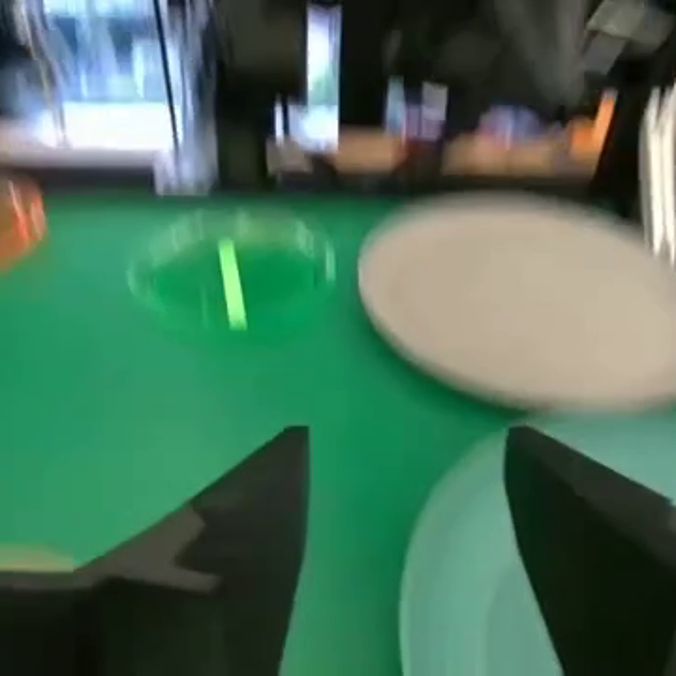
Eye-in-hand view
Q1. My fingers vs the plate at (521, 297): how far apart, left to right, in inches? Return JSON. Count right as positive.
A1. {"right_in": 4.6}

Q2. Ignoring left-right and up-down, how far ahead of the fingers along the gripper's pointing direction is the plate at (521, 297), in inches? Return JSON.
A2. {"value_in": 13.6}

